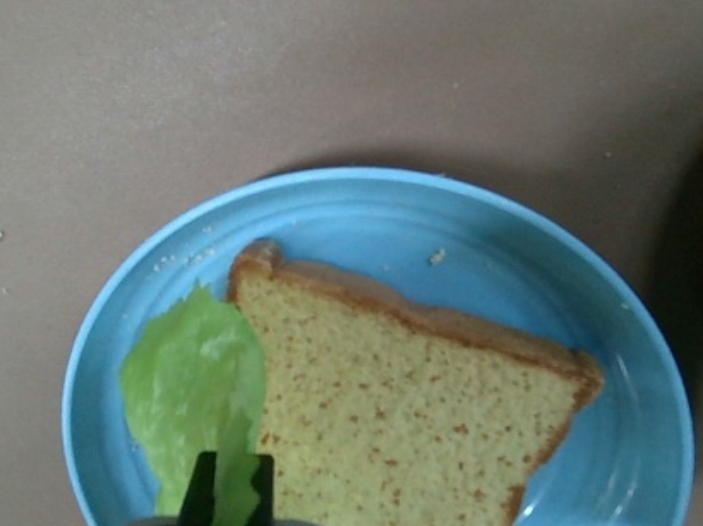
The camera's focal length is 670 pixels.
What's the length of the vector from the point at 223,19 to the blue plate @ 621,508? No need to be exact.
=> ~8 in
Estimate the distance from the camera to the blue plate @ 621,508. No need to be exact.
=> ~9 in
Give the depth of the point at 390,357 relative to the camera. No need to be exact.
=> ~8 in
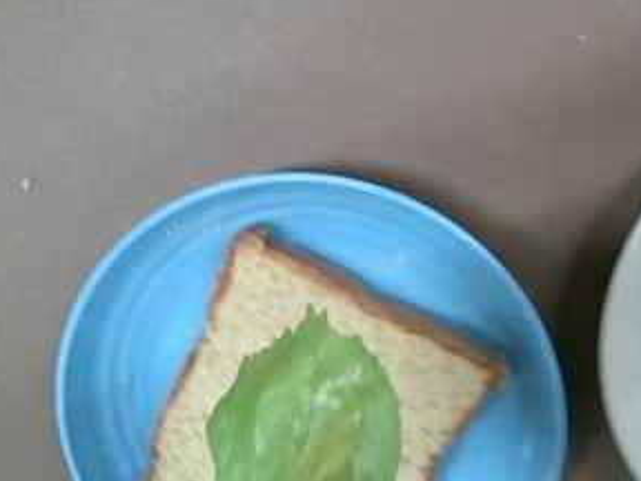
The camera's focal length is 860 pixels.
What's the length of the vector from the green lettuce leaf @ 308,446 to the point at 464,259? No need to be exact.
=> ~6 in
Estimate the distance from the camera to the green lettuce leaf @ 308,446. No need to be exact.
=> ~7 in
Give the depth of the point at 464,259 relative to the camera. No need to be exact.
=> ~12 in
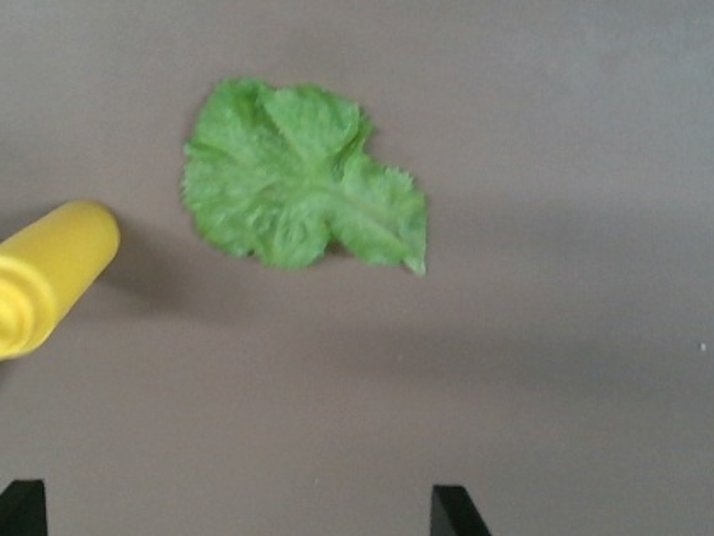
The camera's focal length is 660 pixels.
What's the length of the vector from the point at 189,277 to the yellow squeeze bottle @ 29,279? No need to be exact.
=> ~6 in
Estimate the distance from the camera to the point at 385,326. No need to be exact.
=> ~18 in
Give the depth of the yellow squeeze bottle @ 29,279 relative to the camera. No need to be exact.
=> ~11 in
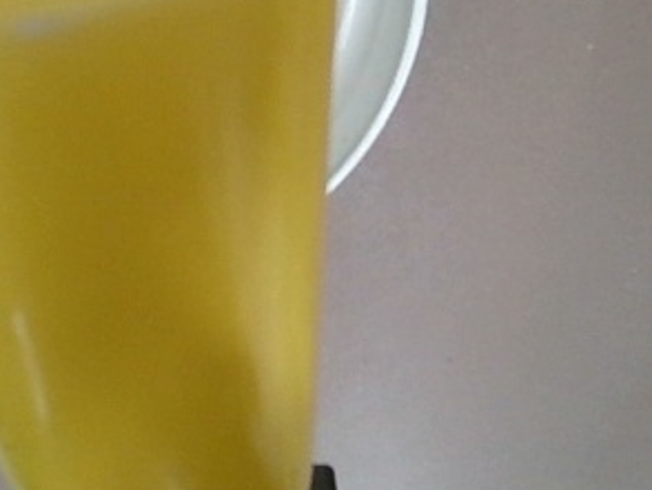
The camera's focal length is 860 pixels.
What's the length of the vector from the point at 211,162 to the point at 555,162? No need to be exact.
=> ~8 in
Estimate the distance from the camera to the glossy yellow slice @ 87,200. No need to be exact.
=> ~4 in
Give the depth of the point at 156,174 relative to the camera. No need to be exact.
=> ~4 in
